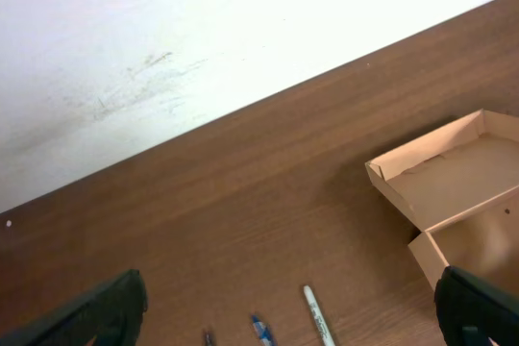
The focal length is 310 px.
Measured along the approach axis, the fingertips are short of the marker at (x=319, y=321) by 22 cm.
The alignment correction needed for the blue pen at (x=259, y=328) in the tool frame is 5 cm left and 31 cm down.
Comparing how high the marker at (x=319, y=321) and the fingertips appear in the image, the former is lower.
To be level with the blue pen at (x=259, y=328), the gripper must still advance 22 cm.
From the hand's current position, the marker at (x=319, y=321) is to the right.
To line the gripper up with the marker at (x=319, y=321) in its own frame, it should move 4 cm right and 30 cm down.
